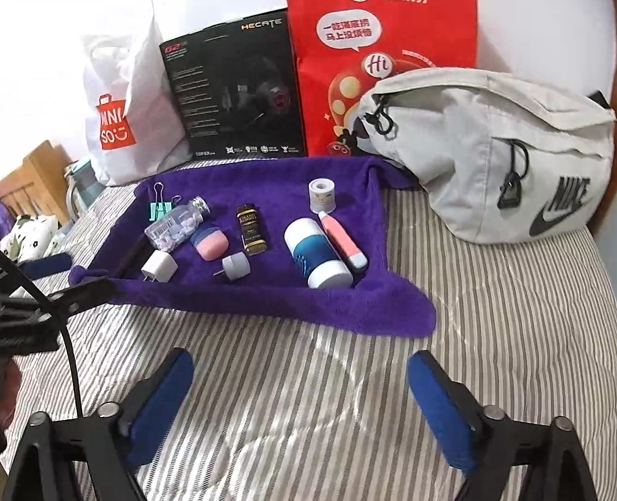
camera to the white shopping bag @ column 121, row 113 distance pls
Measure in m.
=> 0.336
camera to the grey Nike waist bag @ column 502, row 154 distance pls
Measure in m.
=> 0.198
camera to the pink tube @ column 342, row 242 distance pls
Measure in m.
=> 0.273
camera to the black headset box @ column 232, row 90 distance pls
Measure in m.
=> 0.360
